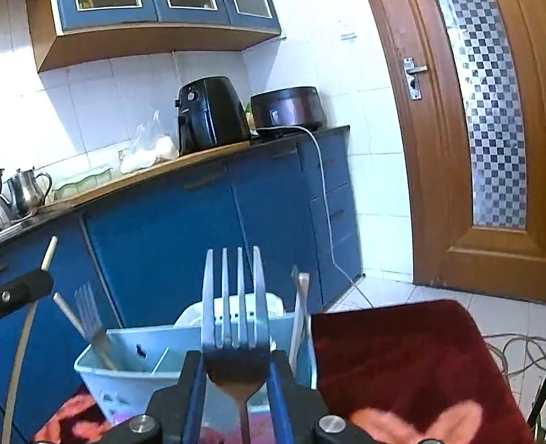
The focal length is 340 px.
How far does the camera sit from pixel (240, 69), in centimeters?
Looks like 174 centimeters.
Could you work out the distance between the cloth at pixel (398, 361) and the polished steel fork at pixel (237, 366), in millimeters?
Roughly 313 millimeters.
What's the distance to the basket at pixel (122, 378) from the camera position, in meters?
It's about 0.21 meters away.
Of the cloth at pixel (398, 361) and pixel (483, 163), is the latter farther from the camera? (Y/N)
Y
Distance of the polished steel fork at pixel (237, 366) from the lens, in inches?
4 inches.
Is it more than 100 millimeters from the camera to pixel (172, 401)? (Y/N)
N
